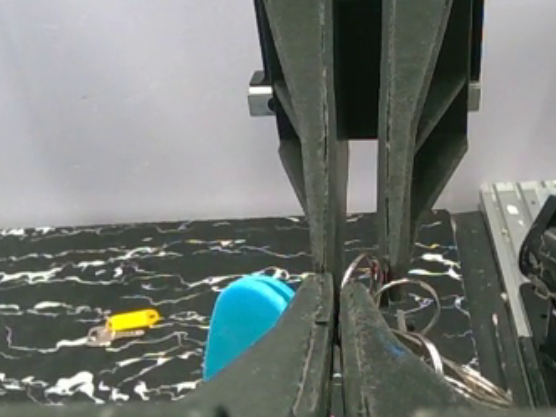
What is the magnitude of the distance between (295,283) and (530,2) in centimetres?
37.4

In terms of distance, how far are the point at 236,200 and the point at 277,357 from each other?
71.0 cm

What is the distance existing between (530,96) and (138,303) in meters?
0.47

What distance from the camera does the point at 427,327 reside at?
0.57 metres

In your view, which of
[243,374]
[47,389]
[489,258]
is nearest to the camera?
[243,374]

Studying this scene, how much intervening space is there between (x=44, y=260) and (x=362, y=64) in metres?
0.64

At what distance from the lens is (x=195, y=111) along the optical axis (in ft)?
2.46

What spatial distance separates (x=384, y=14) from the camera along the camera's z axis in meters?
0.16

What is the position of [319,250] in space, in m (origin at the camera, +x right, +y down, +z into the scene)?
(0.010, 0.010, 0.161)

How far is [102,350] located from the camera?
0.62 m

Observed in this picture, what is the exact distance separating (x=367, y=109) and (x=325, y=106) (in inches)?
1.77

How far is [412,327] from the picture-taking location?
0.57 meters

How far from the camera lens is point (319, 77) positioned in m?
0.17

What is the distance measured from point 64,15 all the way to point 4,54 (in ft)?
0.30

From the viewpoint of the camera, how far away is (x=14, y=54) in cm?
74.8

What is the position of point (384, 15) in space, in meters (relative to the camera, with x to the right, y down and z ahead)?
(0.027, -0.049, 0.164)

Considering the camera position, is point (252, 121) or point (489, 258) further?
point (252, 121)

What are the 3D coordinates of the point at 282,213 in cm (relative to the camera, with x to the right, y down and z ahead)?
(0.7, 0.6, 79.9)

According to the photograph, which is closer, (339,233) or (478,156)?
(339,233)

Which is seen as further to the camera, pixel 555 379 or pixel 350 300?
pixel 555 379

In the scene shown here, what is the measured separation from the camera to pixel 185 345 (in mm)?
608

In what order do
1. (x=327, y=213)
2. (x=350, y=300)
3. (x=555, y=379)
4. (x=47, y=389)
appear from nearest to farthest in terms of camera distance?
(x=350, y=300), (x=327, y=213), (x=555, y=379), (x=47, y=389)

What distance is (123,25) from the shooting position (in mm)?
709
